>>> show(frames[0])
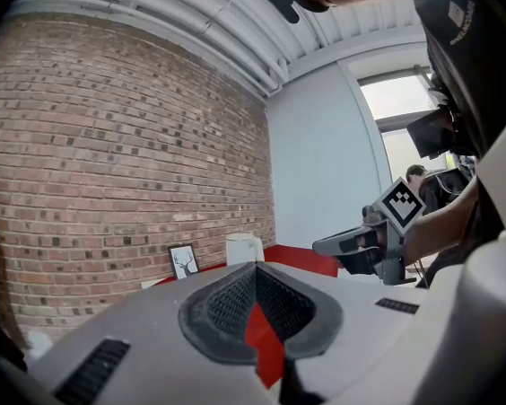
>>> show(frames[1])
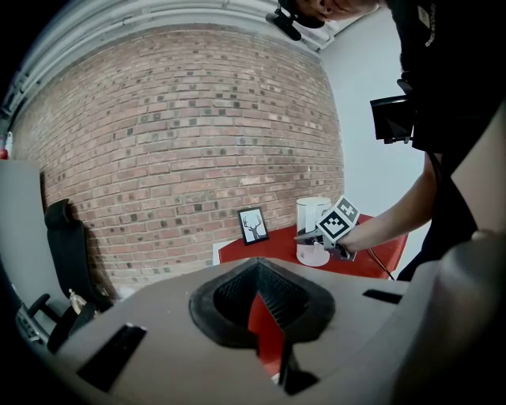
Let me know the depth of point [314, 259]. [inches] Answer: about 16.2 in
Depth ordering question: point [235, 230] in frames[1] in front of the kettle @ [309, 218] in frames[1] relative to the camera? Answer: no
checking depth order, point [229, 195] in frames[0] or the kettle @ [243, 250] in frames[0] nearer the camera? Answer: the kettle @ [243, 250] in frames[0]
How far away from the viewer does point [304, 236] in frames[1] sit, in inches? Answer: about 13.0 in
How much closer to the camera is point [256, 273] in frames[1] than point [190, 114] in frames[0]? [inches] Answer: 28.0 in
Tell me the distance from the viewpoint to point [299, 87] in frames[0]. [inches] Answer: about 50.1 in
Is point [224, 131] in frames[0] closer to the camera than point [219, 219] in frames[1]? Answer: no
